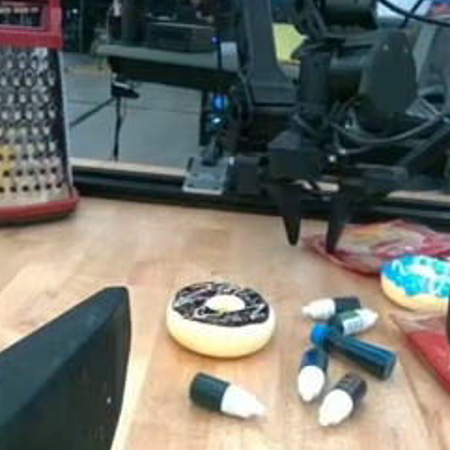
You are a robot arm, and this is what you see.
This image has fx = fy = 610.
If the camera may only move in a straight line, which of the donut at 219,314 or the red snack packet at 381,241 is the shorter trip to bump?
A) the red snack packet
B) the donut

B) the donut

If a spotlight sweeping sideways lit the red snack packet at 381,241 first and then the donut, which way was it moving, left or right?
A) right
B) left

B) left

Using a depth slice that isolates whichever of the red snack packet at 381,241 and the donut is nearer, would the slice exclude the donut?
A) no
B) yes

A) no

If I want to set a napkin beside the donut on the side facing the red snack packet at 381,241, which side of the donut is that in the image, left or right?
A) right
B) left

A) right

